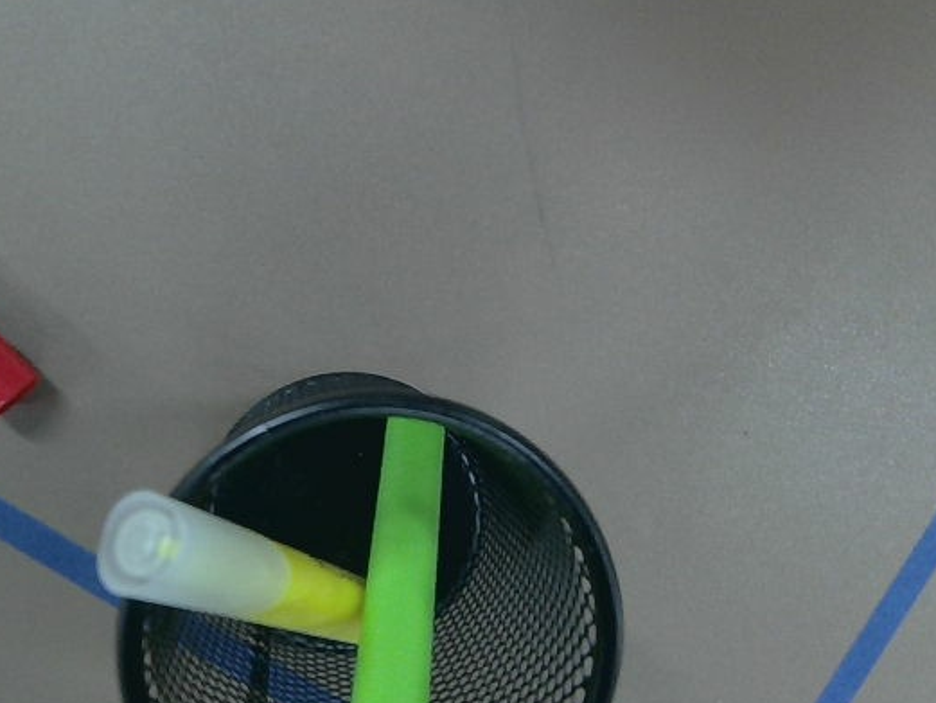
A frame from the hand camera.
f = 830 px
(1) Someone meant to say 'the right one' of the yellow pen seen at (225, 561) and the green pen seen at (394, 617), as the camera sees them, but said 'the left one' by mistake. Which did they intend, the green pen seen at (394, 617) or the yellow pen seen at (225, 561)?
Solution: the green pen
(2) If the yellow pen seen at (225, 561) stays put and the green pen seen at (394, 617) is nudged sideways toward it, is the green pen seen at (394, 617) nudged right or left?
Solution: left
